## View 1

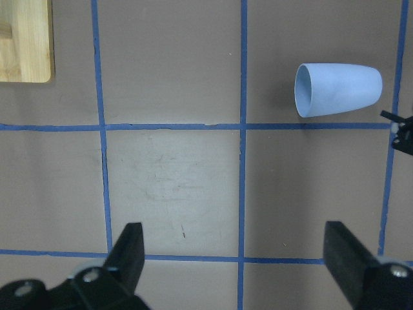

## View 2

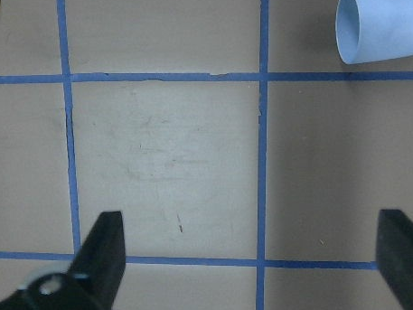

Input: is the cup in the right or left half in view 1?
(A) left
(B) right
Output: B
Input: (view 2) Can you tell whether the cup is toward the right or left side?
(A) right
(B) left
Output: A
